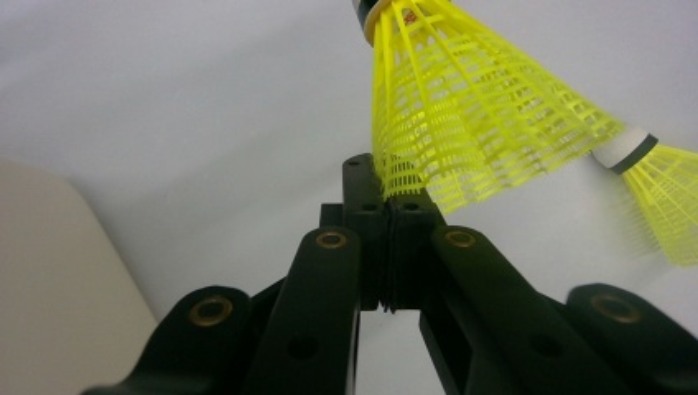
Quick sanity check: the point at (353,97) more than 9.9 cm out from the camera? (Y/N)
Y
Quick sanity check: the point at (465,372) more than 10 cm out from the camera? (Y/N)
N
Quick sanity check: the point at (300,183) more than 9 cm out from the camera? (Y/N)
Y
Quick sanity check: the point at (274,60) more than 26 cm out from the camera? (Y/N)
N
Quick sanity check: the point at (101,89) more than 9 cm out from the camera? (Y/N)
Y
